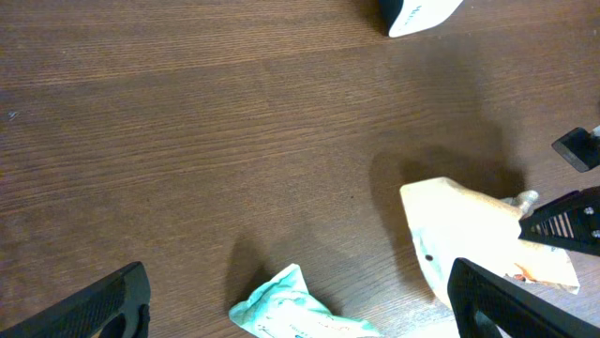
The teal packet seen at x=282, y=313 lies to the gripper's left.
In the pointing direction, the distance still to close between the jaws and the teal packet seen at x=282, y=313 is 109 millimetres.
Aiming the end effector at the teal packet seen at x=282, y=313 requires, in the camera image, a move down.
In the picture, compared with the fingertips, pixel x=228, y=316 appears lower.
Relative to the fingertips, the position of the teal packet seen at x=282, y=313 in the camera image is lower.
